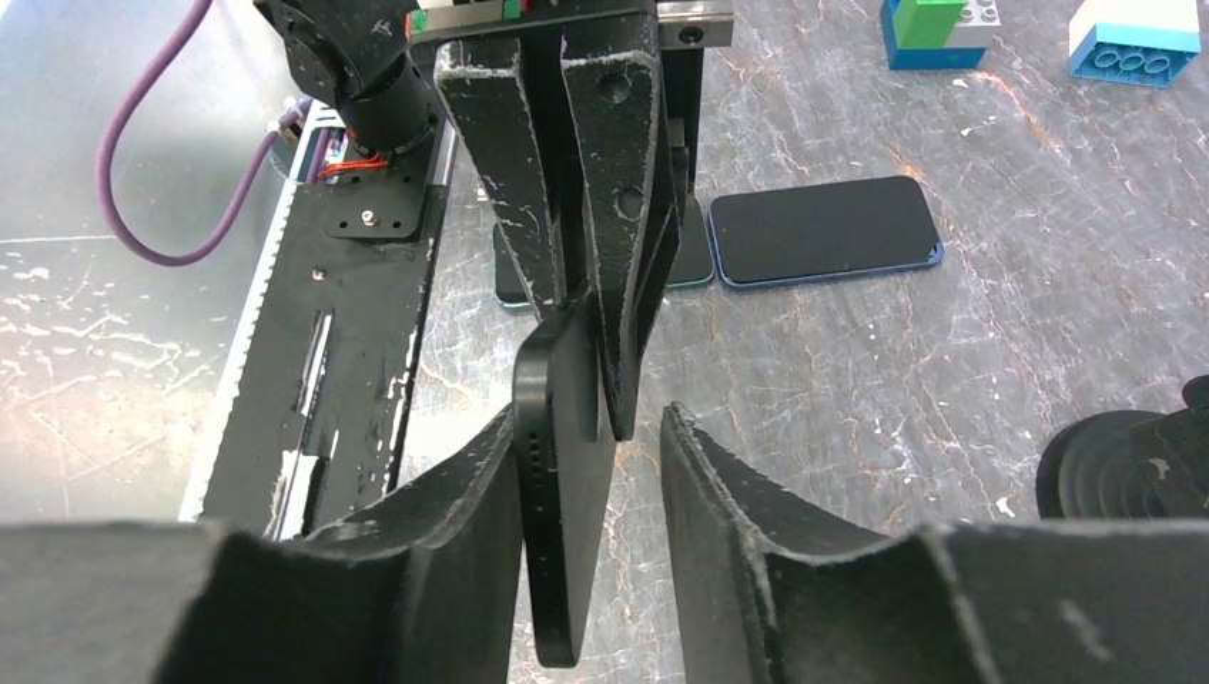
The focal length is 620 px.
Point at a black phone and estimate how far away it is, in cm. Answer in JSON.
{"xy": [833, 231], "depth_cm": 41.3}
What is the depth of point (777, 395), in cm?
37.6
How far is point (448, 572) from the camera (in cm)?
6.6
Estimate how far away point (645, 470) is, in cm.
36.5
